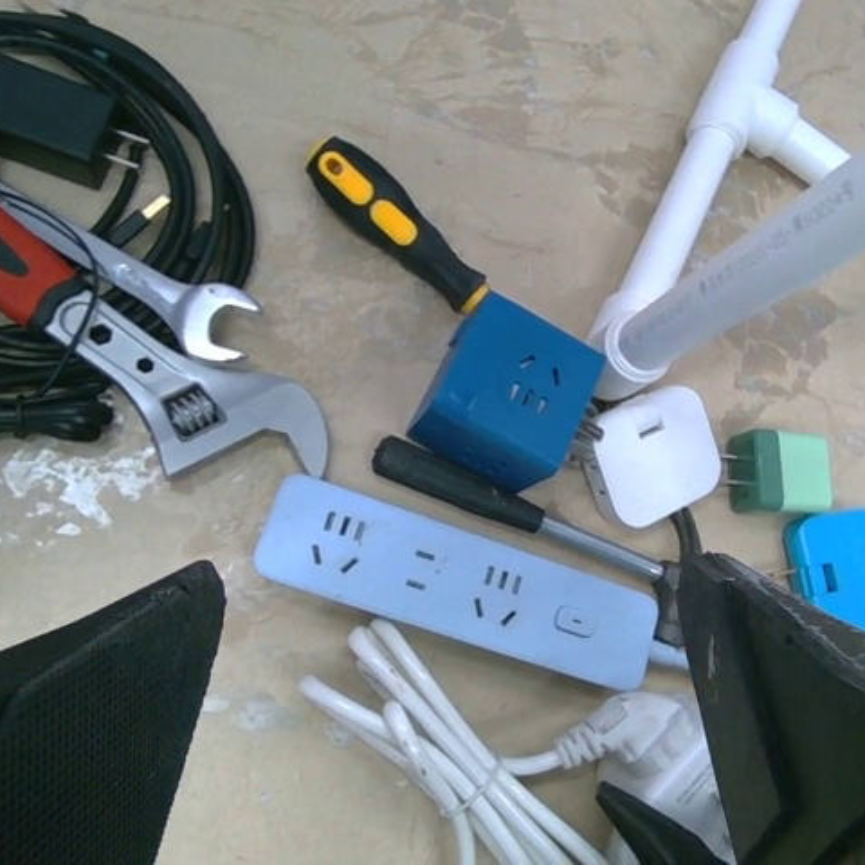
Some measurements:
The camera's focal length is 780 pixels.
the blue cube socket at (510, 391) span across (centimetres): 6.0
the light blue power strip end-to-end length (centimetres): 17.0
width across the light blue power strip (centimetres): 4.3
nearest to cam (the light blue power strip|the white plug at (653, 458)): light blue power strip
Euclidean the white plug at (653, 458)–the blue cube socket at (510, 391) (centimetres): 9.1
